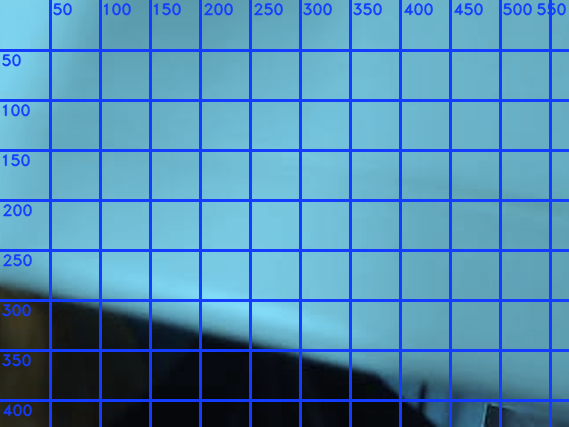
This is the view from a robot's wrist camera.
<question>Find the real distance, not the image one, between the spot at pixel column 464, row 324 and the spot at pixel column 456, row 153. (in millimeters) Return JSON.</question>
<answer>{"value_mm": 11}</answer>
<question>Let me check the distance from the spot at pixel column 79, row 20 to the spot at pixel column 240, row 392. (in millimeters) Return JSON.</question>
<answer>{"value_mm": 56}</answer>
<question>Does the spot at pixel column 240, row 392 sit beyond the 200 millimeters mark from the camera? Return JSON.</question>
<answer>{"value": false}</answer>
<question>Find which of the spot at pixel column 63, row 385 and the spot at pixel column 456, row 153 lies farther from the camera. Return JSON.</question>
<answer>{"value": "spot at pixel column 63, row 385"}</answer>
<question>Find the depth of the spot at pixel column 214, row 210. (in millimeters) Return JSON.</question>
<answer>{"value_mm": 56}</answer>
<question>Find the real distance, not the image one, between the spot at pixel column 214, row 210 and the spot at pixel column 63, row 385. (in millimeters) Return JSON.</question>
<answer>{"value_mm": 80}</answer>
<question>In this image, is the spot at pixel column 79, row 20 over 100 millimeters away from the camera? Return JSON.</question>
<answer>{"value": false}</answer>
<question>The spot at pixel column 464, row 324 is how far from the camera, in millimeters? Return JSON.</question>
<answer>{"value_mm": 52}</answer>
